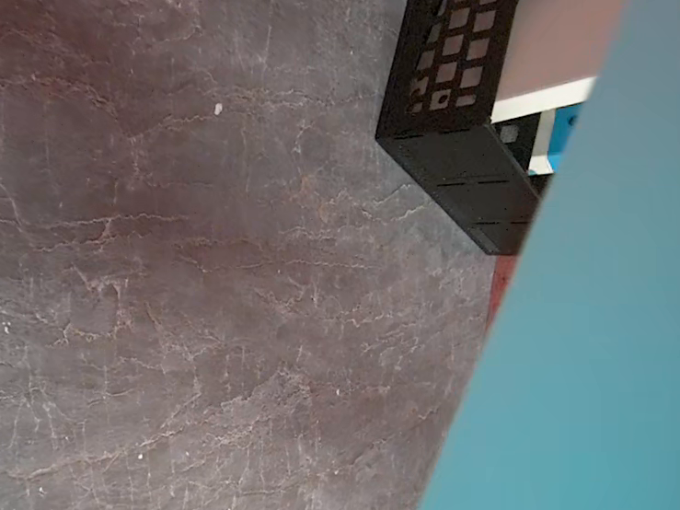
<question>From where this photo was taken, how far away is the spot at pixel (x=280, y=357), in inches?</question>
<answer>It's roughly 17.6 in from the lens.</answer>
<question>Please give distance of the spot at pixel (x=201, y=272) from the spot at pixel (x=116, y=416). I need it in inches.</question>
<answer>Around 3.9 in, point to point.</answer>
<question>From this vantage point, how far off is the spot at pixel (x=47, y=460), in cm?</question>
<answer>Roughly 28.8 cm from the viewpoint.</answer>
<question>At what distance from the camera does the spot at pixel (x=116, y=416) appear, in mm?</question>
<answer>The camera is 325 mm from the spot at pixel (x=116, y=416).</answer>
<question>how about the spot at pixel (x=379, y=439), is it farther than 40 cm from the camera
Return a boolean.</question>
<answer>True</answer>
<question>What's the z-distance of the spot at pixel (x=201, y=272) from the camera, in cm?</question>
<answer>The camera is 38.0 cm from the spot at pixel (x=201, y=272).</answer>
